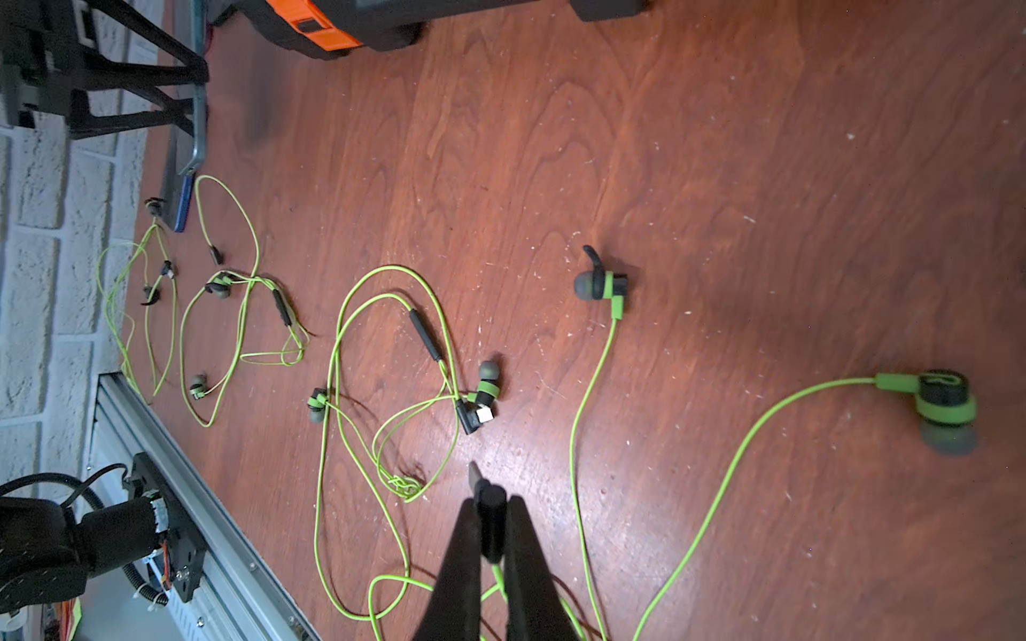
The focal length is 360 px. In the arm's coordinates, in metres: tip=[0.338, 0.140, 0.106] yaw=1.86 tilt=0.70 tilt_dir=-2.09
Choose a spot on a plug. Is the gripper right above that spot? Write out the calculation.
Plug: pixel (490, 511)
Where the gripper would land: (594, 429)
Offset right in the image: about 0.004 m
Offset up in the image: about 0.008 m, ignoring height (the point only appears below the landing spot because of the viewpoint)
Image right, in the arm's axes = (cos(yaw), sin(yaw)) = (cos(1.86), sin(1.86)) = (-0.285, 0.958)
Image up, in the arm's axes = (-sin(yaw), cos(yaw)) = (-0.958, -0.285)
Move = offset right * image right + offset up * image up = 0.004 * (-0.285, 0.958) + 0.008 * (-0.958, -0.285) = (-0.009, 0.002) m
New position = tip + move = (0.338, 0.140) + (-0.009, 0.002) = (0.329, 0.142) m
Distance to move = sqrt((-0.009)^2 + 0.002^2) = 0.009 m
Lined up (within 0.02 m)? 0.009 < 0.02, so yes
